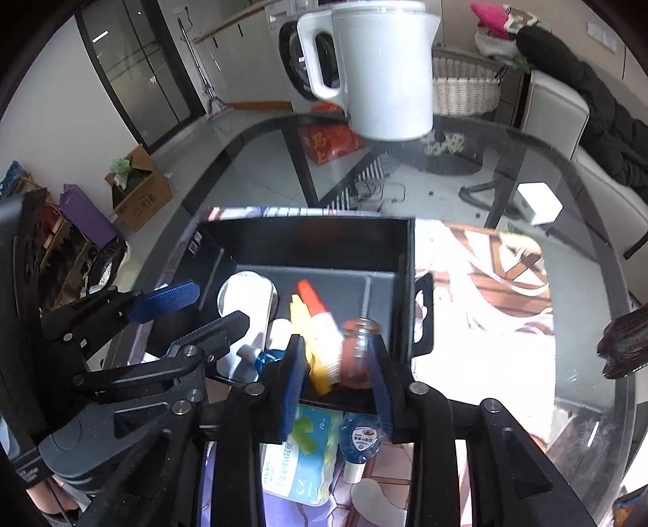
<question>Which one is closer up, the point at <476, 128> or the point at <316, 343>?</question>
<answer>The point at <316, 343></answer>
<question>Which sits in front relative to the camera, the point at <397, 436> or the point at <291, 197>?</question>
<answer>The point at <397, 436></answer>
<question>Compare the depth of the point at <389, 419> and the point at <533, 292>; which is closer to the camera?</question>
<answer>The point at <389, 419></answer>
